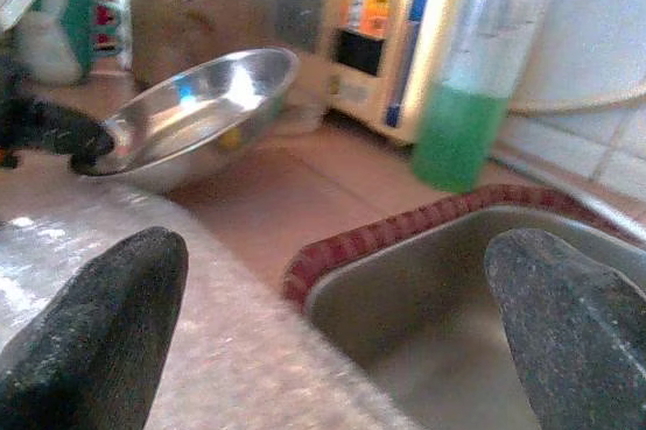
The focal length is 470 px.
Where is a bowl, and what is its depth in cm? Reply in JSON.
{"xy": [191, 113], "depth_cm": 35.7}
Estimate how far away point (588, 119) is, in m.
0.45
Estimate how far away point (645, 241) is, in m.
0.36
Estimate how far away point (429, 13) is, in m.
0.36
